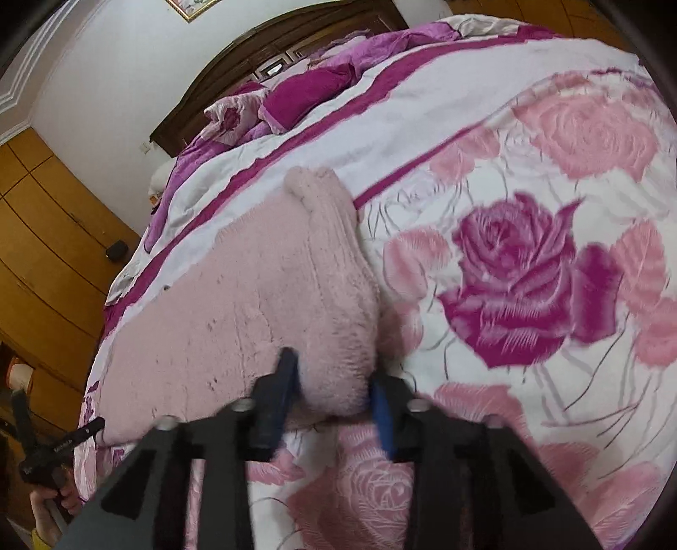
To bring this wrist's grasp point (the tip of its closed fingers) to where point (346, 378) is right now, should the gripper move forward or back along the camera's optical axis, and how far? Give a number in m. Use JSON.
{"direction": "back", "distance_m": 0.034}

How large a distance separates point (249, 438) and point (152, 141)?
7.558ft

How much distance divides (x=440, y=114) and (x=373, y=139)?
0.246 feet

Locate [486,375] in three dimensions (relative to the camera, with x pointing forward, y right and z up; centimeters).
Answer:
(8.2, 6.1, -3.3)

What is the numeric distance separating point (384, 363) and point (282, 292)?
3.01 inches

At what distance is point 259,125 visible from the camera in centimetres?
61.5

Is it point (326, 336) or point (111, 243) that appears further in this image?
point (111, 243)

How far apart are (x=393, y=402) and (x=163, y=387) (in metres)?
0.195

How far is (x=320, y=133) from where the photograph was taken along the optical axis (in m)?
0.340

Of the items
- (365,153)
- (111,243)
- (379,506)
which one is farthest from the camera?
(111,243)

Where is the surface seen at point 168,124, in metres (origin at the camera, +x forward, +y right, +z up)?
(1.398, -1.205, 1.253)

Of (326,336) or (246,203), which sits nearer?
(326,336)

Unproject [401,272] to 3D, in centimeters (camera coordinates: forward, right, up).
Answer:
(13.2, 3.9, 0.9)

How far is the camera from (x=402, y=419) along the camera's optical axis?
2.85 inches

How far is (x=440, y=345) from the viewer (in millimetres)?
100

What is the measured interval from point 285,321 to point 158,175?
210.5 cm

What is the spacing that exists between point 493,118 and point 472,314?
165 mm

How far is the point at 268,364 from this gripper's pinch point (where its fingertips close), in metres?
0.033

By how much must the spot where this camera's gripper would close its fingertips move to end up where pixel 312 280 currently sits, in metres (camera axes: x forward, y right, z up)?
(0.003, -0.009, 0.041)

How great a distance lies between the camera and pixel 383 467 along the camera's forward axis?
0.083 metres

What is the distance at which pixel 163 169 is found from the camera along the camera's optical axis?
1534 millimetres

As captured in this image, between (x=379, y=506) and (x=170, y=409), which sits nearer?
(x=379, y=506)

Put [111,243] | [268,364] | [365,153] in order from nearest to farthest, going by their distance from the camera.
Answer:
[268,364] → [365,153] → [111,243]

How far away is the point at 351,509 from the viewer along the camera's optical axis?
0.077m

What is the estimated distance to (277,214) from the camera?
0.735ft

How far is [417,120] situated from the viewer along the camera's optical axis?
0.200 metres

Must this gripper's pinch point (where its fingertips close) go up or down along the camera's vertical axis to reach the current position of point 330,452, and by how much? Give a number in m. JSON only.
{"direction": "down", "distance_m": 0.036}
